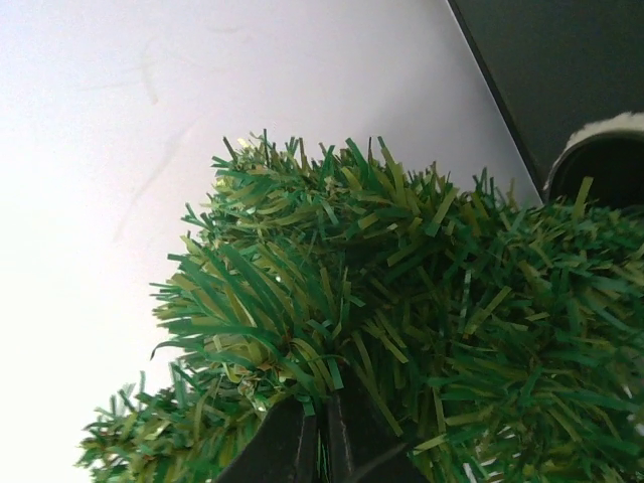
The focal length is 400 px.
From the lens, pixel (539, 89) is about 286mm away.
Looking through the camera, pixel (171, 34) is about 363mm away.
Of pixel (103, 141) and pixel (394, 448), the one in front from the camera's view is pixel (394, 448).
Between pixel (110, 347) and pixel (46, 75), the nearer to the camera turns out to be pixel (110, 347).
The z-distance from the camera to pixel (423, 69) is 394mm.
